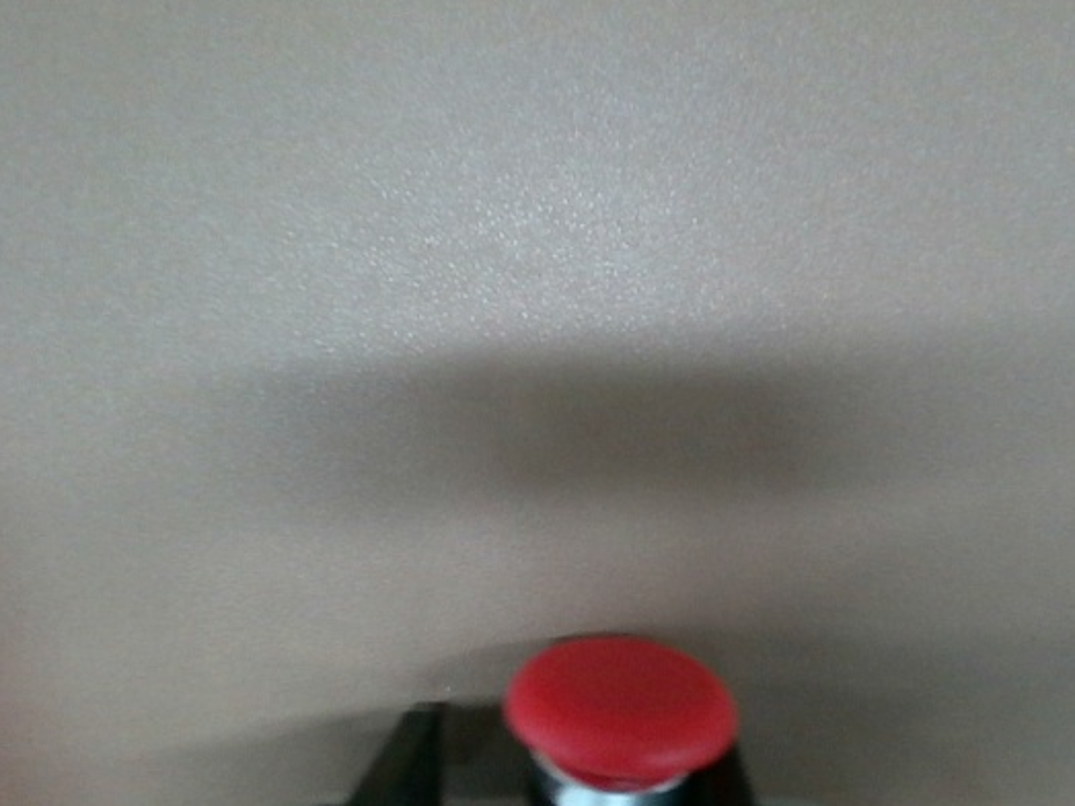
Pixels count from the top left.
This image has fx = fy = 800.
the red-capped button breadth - 4cm
